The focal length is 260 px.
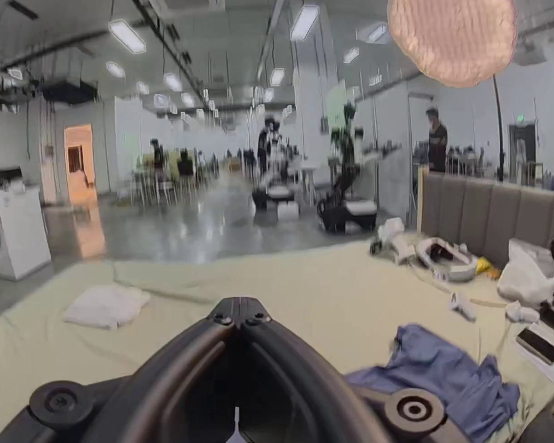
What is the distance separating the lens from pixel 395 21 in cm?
117.1

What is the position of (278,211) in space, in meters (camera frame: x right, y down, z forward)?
(0.022, -0.145, 3.877)

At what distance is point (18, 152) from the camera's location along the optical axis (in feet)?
15.20

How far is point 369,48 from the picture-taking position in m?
7.27

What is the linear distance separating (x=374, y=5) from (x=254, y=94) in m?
4.75

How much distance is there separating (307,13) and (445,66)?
11.302ft

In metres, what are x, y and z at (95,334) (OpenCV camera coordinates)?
(-0.526, 0.362, 0.596)

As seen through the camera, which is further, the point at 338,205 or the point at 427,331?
the point at 338,205

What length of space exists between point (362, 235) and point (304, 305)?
7.522 ft

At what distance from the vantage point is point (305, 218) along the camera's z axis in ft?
12.63

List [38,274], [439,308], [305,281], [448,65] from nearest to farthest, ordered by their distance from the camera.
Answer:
[439,308] < [305,281] < [448,65] < [38,274]

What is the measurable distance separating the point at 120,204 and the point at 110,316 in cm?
587.1

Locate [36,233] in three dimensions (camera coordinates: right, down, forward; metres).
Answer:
(-2.394, 0.209, 1.807)

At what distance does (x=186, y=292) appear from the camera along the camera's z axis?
35.40 inches

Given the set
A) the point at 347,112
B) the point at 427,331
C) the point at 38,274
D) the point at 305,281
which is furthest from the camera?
the point at 347,112

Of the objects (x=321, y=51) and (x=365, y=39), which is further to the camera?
(x=365, y=39)

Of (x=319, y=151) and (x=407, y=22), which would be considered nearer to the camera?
(x=407, y=22)

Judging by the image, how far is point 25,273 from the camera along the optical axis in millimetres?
1633

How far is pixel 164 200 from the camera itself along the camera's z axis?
18.896ft

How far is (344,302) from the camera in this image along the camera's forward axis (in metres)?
0.83

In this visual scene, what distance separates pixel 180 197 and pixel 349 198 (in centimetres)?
440.4

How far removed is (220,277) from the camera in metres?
1.03

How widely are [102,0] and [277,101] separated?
6.01 metres
